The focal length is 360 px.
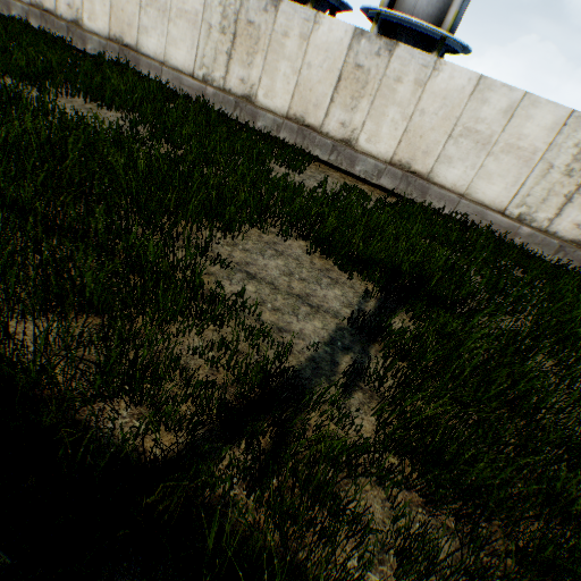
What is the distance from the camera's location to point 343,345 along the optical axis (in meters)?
4.48

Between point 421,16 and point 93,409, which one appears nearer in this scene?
point 93,409

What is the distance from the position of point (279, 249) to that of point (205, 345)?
9.25 feet

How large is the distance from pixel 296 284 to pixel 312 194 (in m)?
3.74

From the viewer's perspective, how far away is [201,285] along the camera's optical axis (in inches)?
163

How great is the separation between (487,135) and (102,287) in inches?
419

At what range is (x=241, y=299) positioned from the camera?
15.0 feet

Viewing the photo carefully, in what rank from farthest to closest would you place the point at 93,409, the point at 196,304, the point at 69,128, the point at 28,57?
the point at 28,57 → the point at 69,128 → the point at 196,304 → the point at 93,409

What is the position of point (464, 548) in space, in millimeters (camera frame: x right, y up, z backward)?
(1370, -2034, -2888)

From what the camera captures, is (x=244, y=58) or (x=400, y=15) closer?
(x=244, y=58)

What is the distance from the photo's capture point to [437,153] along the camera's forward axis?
10.7 meters

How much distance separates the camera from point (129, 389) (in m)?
2.87

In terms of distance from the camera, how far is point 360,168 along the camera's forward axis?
1159cm

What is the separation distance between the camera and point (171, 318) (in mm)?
3786

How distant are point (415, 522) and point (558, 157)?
10604 millimetres

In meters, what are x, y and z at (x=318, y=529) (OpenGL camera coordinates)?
(0.19, -1.67, -2.57)

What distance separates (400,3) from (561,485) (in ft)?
57.6

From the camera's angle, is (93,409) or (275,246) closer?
(93,409)

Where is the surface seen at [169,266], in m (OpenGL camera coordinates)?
(-1.45, 0.29, -4.34)

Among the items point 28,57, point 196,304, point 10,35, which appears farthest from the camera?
point 10,35

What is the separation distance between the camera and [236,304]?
4.22m

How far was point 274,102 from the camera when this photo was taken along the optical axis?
11765 mm

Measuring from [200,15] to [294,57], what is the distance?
347cm
